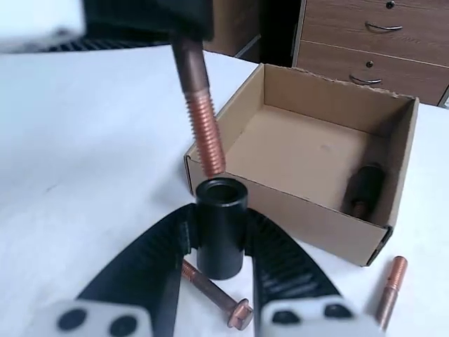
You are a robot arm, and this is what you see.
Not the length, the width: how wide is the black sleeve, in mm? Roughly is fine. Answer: 19 millimetres.
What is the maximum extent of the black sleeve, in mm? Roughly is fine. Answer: 43 millimetres.
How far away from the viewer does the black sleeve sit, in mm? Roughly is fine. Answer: 119 millimetres.
